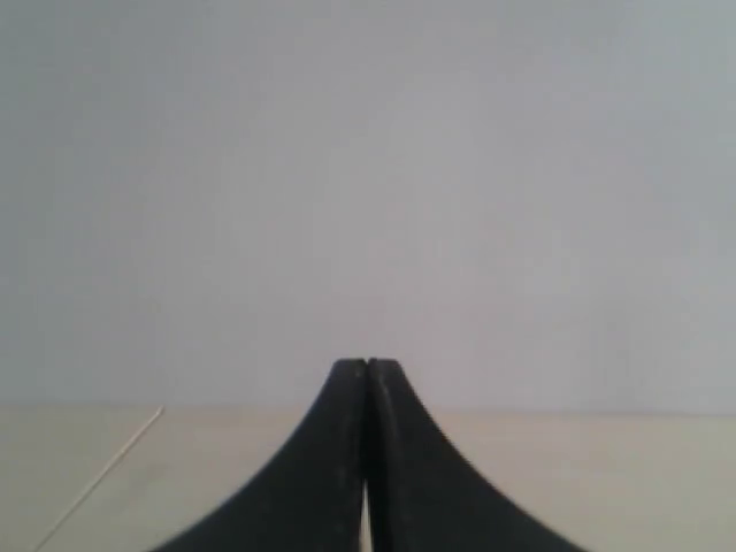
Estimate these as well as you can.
How far back from the lens is the plain wall near (368, 171)?
[A] 0.639 m
[B] 0.391 m
[C] 0.239 m
[D] 1.044 m
Answer: A
Can you estimate how far the plain wall near (368, 171) is from the point at (472, 347)?
[A] 0.249 m
[B] 0.155 m
[C] 0.401 m
[D] 0.646 m
Answer: A
how far away is the point at (472, 347) from the camera in this shot
[A] 2.874 m
[B] 0.691 m
[C] 1.409 m
[D] 5.860 m
Answer: B
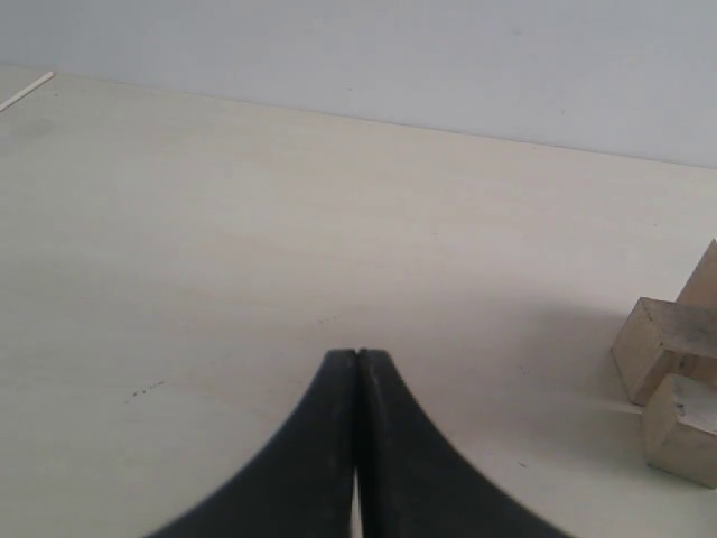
How far back from the lens is the point at (59, 290)?
[A] 0.379 m
[B] 0.536 m
Answer: A
Can you estimate how far the medium cube near (667, 342) is from the point at (59, 290)?
[A] 0.184 m
[B] 0.391 m
[C] 0.087 m
Answer: B
how far away is the point at (633, 181) from the camera in this shot
[A] 0.629 m
[B] 1.271 m
Answer: A
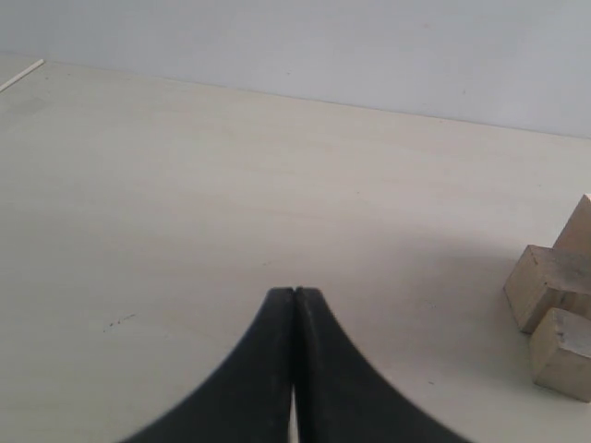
How far back from the lens is the wooden cubes near (545, 285)?
[A] 0.332 m
[B] 0.552 m
Answer: A
Can you estimate how far the wooden cubes near (545, 285) is from the point at (69, 27)?
[A] 0.154 m
[B] 0.320 m
[C] 0.662 m
[D] 0.074 m
Answer: C
how far away is the point at (227, 182) from the camera in this shot
[A] 0.477 m
[B] 0.733 m
[C] 0.310 m
[D] 0.202 m
Answer: A
